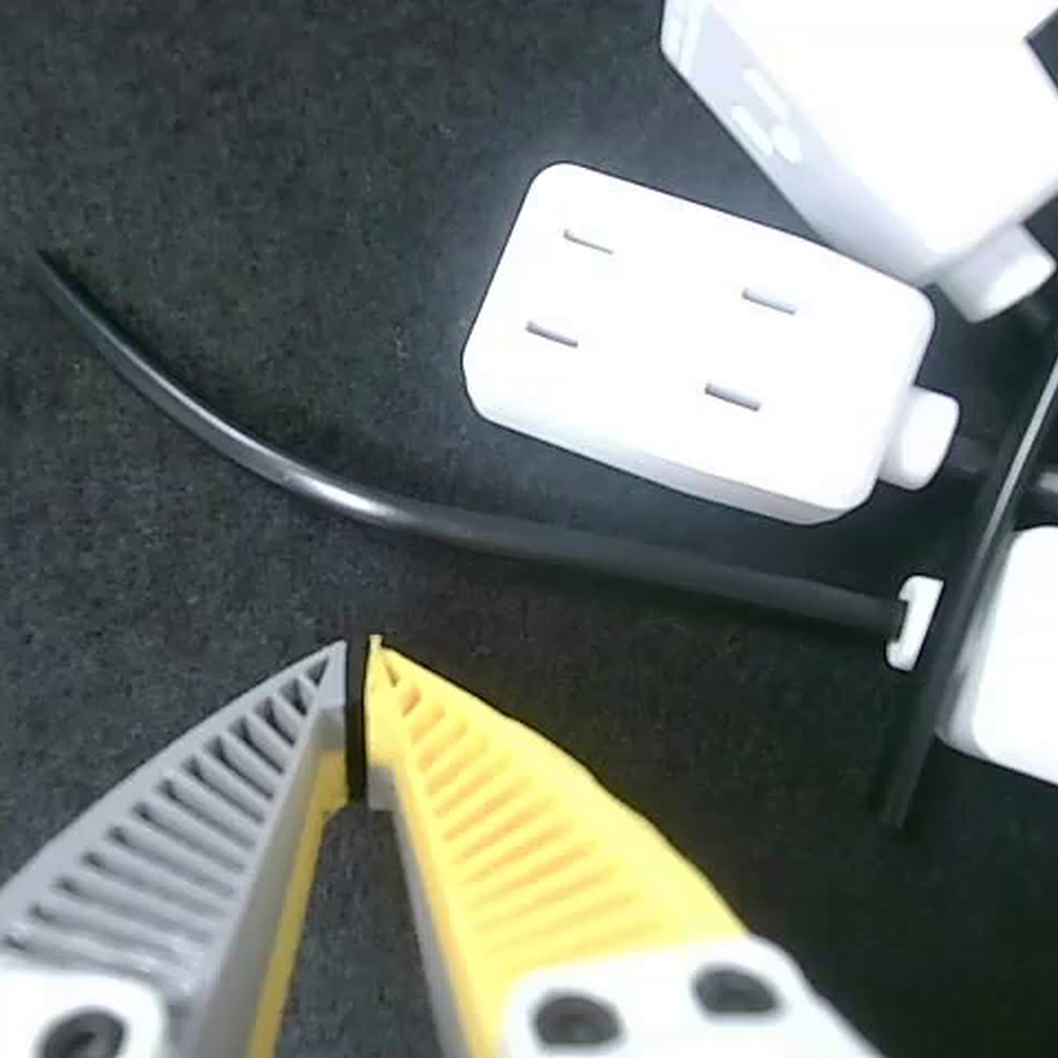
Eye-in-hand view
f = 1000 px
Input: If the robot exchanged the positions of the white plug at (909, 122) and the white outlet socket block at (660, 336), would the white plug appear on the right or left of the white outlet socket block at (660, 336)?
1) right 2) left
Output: 2
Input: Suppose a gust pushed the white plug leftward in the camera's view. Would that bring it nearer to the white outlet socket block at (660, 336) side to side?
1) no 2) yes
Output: 2
